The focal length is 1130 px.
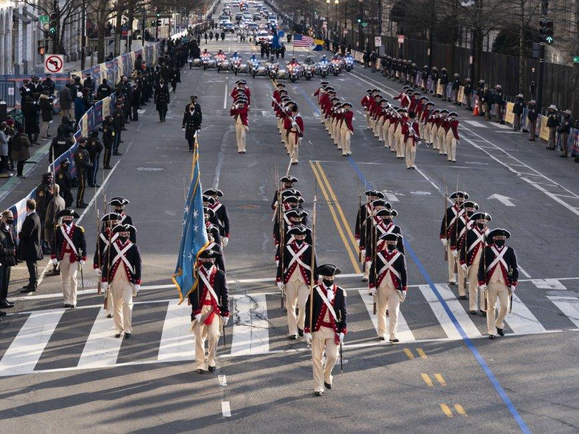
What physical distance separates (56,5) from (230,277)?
38.8m

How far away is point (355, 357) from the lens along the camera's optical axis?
55.2ft

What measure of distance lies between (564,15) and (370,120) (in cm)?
2114

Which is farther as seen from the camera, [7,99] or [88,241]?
[7,99]

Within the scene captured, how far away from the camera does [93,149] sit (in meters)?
29.9

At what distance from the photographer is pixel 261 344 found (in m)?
17.4

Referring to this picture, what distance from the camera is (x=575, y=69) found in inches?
2012

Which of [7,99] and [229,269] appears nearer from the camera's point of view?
[229,269]

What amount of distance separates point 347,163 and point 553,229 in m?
10.3

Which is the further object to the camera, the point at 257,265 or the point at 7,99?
the point at 7,99

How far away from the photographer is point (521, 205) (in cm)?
2994

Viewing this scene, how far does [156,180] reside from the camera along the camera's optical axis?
32.5m

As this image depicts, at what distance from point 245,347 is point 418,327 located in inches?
121

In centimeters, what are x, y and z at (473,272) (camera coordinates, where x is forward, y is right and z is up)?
(1920, 312, -94)

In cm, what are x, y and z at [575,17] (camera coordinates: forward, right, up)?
(5154, 1300, 908)

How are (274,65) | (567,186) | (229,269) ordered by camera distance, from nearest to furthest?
(229,269) < (567,186) < (274,65)

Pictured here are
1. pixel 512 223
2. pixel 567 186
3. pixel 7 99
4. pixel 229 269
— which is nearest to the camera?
pixel 229 269

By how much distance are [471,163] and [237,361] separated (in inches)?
880

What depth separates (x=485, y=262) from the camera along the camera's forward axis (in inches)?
707

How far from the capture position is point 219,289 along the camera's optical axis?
1598cm

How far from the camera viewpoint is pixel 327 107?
138ft

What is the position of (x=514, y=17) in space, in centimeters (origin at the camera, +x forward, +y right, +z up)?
(6244, 1238, 1096)

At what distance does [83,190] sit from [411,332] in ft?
42.4
